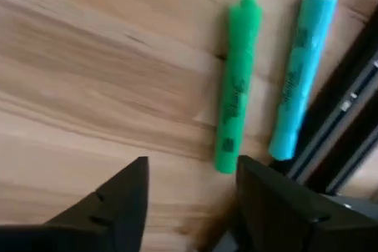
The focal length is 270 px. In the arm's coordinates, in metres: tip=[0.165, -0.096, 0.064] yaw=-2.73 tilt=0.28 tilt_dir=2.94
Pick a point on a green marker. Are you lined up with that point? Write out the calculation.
Green marker: at (237, 83)
Spot straight below the gripper: (158, 89)
Error right in the picture ≈ 0.048 m
Error up in the picture ≈ 0.006 m
Picture right, in the arm's axes = (cos(yaw), sin(yaw)) = (cos(-2.73), sin(-2.73)) = (-0.916, -0.400)
Picture up, in the arm's axes = (-sin(yaw), cos(yaw)) = (0.400, -0.916)
Move = error right × picture right + error up × picture up = 0.048 × (-0.916, -0.400) + 0.006 × (0.400, -0.916) = (-0.042, -0.025) m
New position = tip + move = (0.165, -0.096) + (-0.042, -0.025) = (0.123, -0.121) m
Length of the move = √((-0.042)² + (-0.025)²) = 0.049 m
Lined up (within 0.02 m)? 0.049 ≥ 0.02, so no
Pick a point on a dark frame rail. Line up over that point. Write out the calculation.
Dark frame rail: at (366, 95)
Spot straight below the gripper: (158, 89)
Error right in the picture ≈ 0.160 m
Error up in the picture ≈ -0.015 m
Picture right, in the arm's axes = (cos(yaw), sin(yaw)) = (cos(-2.73), sin(-2.73)) = (-0.916, -0.400)
Picture up, in the arm's axes = (-sin(yaw), cos(yaw)) = (0.400, -0.916)
Move = error right × picture right + error up × picture up = 0.160 × (-0.916, -0.400) + (-0.015) × (0.400, -0.916) = (-0.153, -0.050) m
New position = tip + move = (0.165, -0.096) + (-0.153, -0.050) = (0.012, -0.146) m
Length of the move = √((-0.153)² + (-0.050)²) = 0.161 m
Lined up before the move (within 0.02 m)? 0.161 ≥ 0.02, so no
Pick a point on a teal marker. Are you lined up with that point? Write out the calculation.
Teal marker: at (299, 75)
Spot straight below the gripper: (158, 89)
Error right in the picture ≈ 0.095 m
Error up in the picture ≈ 0.007 m
Picture right, in the arm's axes = (cos(yaw), sin(yaw)) = (cos(-2.73), sin(-2.73)) = (-0.916, -0.400)
Picture up, in the arm's axes = (-sin(yaw), cos(yaw)) = (0.400, -0.916)
Move = error right × picture right + error up × picture up = 0.095 × (-0.916, -0.400) + 0.007 × (0.400, -0.916) = (-0.084, -0.044) m
New position = tip + move = (0.165, -0.096) + (-0.084, -0.044) = (0.081, -0.140) m
Length of the move = √((-0.084)² + (-0.044)²) = 0.095 m
Lined up (within 0.02 m)? 0.095 ≥ 0.02, so no
